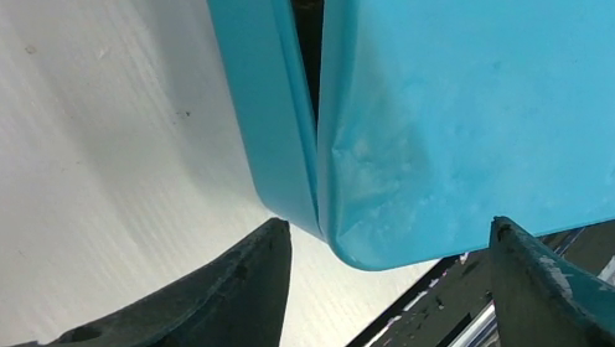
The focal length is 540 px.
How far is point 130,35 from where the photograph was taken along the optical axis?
0.648ft

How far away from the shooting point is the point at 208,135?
21.9cm

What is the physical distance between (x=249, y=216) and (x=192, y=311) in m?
0.149

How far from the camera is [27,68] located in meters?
0.185

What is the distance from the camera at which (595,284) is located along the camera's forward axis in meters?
0.089

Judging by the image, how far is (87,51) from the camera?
0.192 m

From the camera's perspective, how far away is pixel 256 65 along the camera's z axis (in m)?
0.187

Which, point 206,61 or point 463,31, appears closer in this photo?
point 463,31

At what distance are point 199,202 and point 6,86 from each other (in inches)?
2.96

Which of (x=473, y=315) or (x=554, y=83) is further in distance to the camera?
(x=473, y=315)

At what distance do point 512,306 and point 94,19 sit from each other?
16.1 cm

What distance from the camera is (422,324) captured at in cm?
30.1

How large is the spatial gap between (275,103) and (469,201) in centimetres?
7.7

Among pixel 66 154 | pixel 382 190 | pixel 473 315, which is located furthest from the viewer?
pixel 473 315

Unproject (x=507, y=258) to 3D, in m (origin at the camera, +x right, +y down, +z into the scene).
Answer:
(0.045, 0.019, 0.115)

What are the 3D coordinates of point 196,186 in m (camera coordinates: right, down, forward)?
(-0.042, 0.005, 0.221)

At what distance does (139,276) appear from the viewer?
21.7 centimetres

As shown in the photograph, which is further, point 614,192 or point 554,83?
point 614,192

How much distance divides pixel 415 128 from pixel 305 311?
128 millimetres

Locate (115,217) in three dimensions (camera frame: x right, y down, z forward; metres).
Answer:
(-0.068, 0.016, 0.208)

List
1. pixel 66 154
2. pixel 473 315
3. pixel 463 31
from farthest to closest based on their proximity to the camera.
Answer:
pixel 473 315
pixel 66 154
pixel 463 31

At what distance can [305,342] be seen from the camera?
264 mm

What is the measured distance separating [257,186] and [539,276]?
150mm
